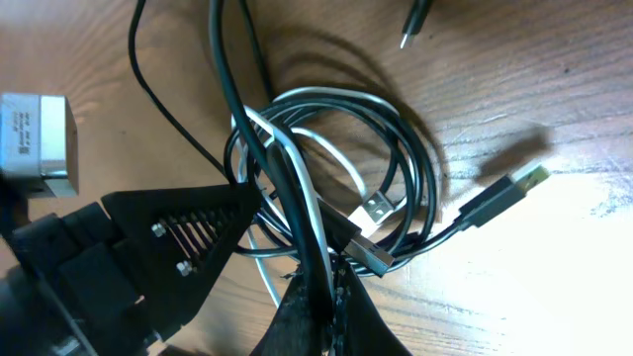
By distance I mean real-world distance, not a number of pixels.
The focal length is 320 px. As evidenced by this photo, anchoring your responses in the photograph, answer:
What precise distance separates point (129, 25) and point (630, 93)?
1.194 ft

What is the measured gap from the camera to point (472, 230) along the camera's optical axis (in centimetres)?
18.0

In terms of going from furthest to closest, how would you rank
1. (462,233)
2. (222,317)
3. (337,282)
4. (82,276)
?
(222,317) → (462,233) → (82,276) → (337,282)

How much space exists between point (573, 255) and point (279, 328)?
161 mm

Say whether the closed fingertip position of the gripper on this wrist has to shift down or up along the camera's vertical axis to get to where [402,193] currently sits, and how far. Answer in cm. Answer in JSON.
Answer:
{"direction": "up", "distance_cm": 2.5}

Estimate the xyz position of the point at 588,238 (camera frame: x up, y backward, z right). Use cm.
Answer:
(-2.9, -14.9, 12.9)

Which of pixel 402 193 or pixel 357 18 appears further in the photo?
pixel 402 193

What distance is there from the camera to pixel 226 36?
0.771 feet

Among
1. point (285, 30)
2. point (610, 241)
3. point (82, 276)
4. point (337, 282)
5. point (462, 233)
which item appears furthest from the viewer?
point (285, 30)

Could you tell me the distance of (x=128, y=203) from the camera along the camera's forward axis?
5.54 inches

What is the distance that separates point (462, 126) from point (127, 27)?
0.31 metres

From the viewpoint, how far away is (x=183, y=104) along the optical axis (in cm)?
29.2

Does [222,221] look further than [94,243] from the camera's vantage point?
Yes

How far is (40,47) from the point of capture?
1.427 ft

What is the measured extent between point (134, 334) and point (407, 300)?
168 mm

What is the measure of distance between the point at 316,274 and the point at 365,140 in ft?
0.43

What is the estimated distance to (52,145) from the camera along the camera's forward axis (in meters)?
0.15

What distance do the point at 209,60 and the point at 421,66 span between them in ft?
0.55

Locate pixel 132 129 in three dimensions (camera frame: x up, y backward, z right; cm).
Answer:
(5.4, -36.4, -20.7)

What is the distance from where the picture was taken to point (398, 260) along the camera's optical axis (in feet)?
0.64

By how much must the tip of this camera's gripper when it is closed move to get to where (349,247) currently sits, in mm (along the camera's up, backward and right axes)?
(2, -54, 17)

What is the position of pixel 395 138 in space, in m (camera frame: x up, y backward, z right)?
(0.021, -0.182, 0.046)

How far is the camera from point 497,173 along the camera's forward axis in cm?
16.2

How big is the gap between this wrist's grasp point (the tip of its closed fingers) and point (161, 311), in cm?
7.8

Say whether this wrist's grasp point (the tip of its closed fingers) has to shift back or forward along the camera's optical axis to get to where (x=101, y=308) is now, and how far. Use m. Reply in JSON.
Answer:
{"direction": "forward", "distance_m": 0.027}

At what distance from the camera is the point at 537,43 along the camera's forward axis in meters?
0.14

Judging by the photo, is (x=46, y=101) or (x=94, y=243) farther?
(x=46, y=101)
